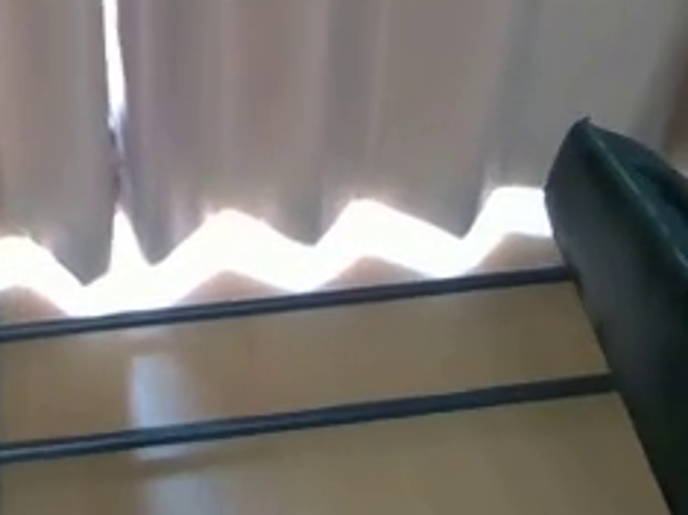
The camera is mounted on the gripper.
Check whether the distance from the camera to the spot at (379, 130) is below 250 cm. yes
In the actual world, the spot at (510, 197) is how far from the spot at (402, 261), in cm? About 16.7 cm, straight-line.
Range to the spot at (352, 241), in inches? I'd say 47.2 in.
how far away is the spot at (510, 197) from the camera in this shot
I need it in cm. Estimated at 125.6 cm.
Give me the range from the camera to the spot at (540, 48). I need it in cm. Around 111.3 cm.
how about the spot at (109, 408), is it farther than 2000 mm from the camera no
